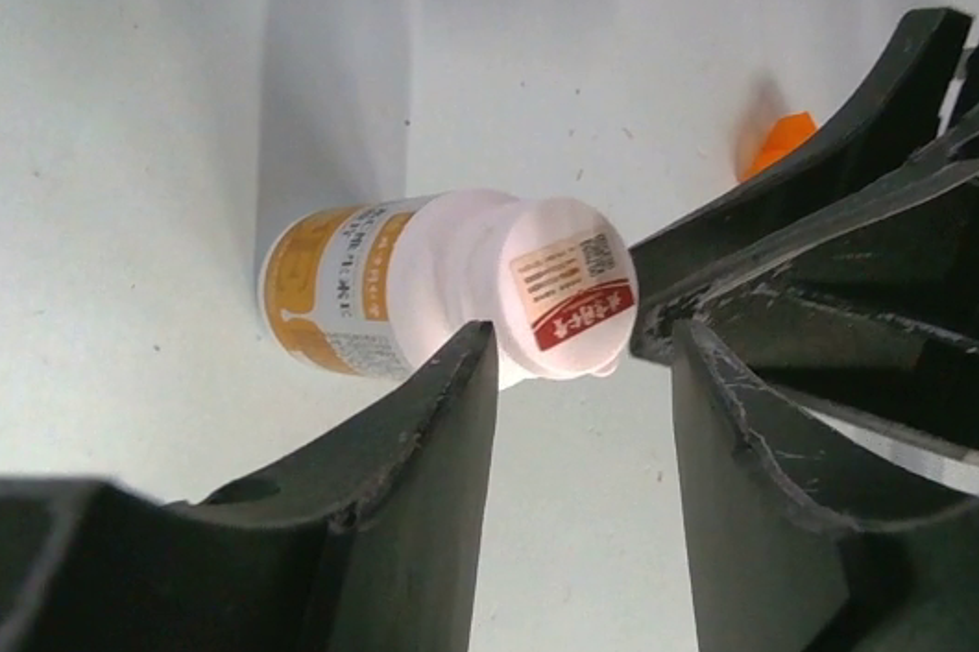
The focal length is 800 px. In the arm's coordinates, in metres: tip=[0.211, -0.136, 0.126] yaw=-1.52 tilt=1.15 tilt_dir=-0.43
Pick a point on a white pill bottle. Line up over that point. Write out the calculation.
White pill bottle: pixel (381, 274)
Spot straight below the gripper: (526, 336)
Gap right in the picture ≈ -0.008 m
Gap up in the picture ≈ 0.013 m
Picture right, in the arm's axes = (cos(yaw), sin(yaw)) = (cos(-1.52), sin(-1.52)) = (0.051, -0.999)
Picture up, in the arm's axes = (-sin(yaw), cos(yaw)) = (0.999, 0.051)
Move = gap right × picture right + gap up × picture up = -0.008 × (0.051, -0.999) + 0.013 × (0.999, 0.051) = (0.013, 0.009) m
Goal = tip + move = (0.211, -0.136) + (0.013, 0.009) = (0.224, -0.127) m
Distance to move = √(0.013² + 0.009²) = 0.016 m
Lined up before moving (within 0.02 m)? 0.016 < 0.02, so yes
